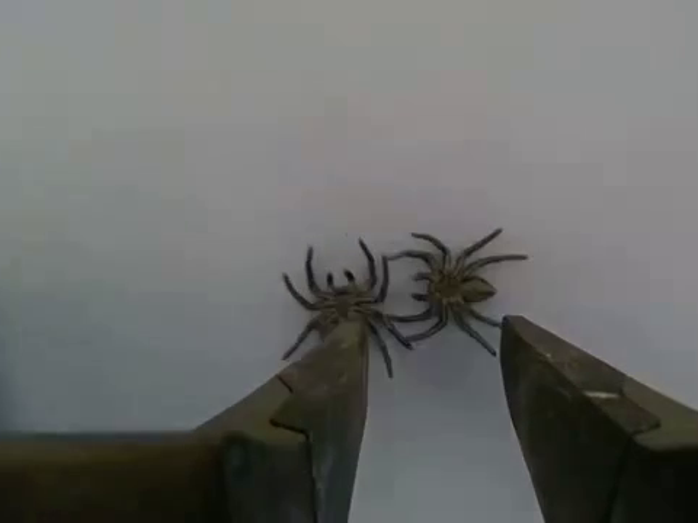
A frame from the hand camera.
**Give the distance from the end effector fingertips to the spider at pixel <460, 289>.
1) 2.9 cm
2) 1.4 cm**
2)

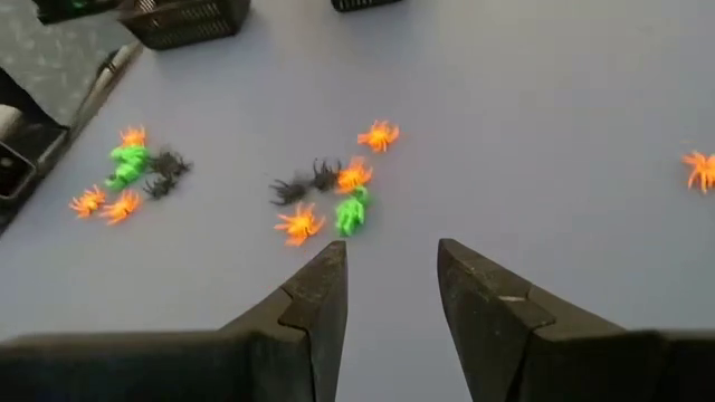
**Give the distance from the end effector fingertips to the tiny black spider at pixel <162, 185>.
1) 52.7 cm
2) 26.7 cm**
2)

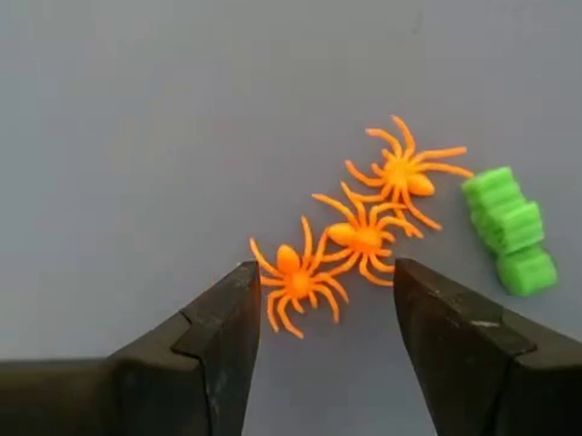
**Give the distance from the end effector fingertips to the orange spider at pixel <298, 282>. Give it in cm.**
1.1 cm

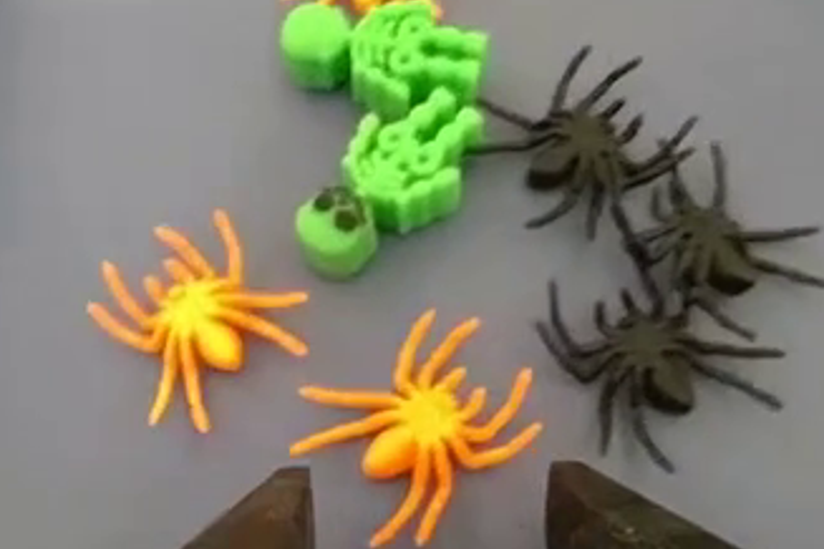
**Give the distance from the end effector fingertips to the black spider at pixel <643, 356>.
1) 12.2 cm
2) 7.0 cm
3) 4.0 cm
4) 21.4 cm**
3)

